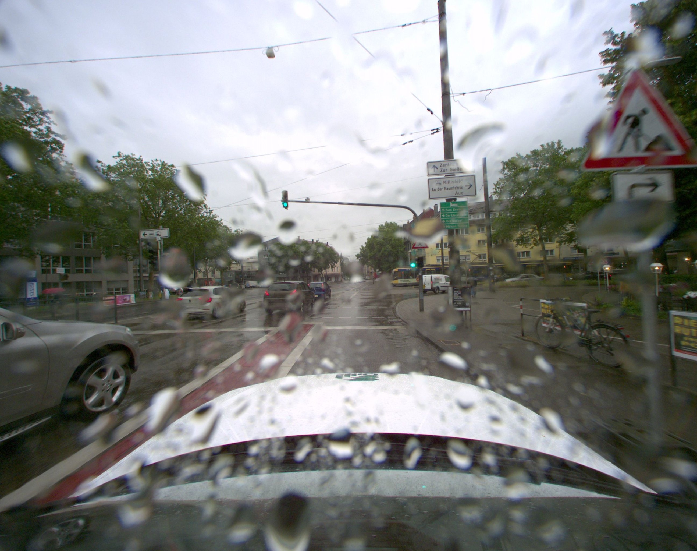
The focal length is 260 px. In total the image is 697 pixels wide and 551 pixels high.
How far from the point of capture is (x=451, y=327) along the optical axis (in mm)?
8006

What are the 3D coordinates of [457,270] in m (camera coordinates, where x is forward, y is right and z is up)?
(9.54, 3.81, 0.12)

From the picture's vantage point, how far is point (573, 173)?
1942mm

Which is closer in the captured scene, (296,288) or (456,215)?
(456,215)

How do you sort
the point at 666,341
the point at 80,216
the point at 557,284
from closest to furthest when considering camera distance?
the point at 666,341, the point at 557,284, the point at 80,216

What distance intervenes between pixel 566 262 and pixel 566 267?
2.13 ft

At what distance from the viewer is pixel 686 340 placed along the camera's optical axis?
3450mm

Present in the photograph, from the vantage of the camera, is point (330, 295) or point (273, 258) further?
point (273, 258)

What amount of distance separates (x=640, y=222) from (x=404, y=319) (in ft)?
46.5

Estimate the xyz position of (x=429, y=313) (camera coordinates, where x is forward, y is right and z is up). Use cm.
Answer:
(1222, 356, -183)

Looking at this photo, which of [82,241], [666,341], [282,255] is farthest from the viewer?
[282,255]

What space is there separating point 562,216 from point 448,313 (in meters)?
30.5

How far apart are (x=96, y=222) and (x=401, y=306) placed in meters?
41.6

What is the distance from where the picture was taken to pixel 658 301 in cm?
1147

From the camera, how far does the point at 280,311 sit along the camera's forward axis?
11.6 meters

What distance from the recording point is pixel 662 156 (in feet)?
6.27

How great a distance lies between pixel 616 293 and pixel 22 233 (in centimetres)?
5114

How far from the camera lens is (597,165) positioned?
194cm

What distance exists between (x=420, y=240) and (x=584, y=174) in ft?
36.5

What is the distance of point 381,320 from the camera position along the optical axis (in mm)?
10022

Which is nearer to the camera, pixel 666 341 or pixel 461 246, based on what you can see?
pixel 666 341

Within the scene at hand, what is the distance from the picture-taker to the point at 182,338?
10.7 meters

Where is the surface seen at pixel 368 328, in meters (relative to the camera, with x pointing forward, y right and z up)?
(8.48, 0.50, -1.73)
